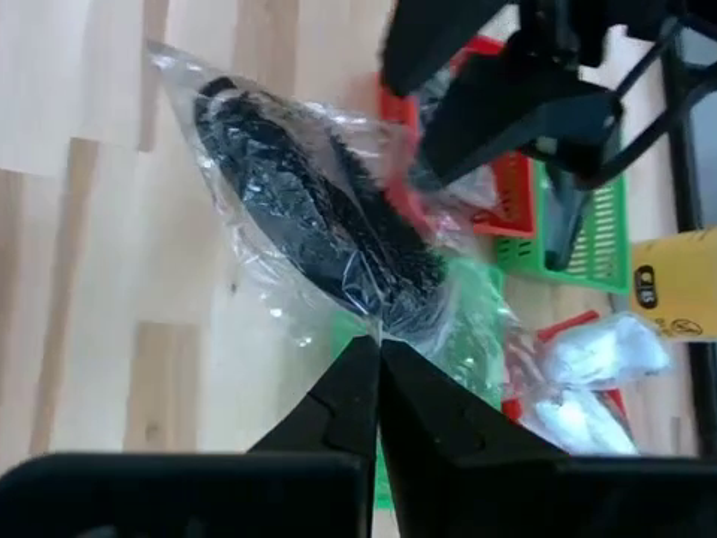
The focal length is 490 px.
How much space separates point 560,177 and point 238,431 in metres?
0.336

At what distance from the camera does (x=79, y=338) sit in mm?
250

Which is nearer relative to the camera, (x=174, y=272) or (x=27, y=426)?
(x=27, y=426)

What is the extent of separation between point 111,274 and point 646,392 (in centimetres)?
51.2

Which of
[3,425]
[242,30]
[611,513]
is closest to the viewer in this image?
[611,513]

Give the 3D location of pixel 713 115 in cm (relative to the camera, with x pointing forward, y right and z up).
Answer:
(265.5, 186.6, 80.8)

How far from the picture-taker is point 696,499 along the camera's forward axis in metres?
0.037

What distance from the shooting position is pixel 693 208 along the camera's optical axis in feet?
1.916

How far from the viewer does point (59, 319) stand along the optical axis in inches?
9.71

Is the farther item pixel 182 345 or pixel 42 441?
pixel 182 345

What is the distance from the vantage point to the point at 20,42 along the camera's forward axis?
0.834 ft

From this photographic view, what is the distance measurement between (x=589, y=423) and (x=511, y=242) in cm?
14.6

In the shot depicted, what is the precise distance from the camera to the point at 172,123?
293 millimetres

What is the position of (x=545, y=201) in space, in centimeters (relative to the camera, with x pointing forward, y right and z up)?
(40.1, 15.1, 5.5)

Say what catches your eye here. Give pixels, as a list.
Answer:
- clear bag [299, 209]

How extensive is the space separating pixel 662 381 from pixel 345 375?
1.832 ft

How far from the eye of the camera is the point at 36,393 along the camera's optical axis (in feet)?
0.776

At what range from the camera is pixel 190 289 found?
0.285 meters
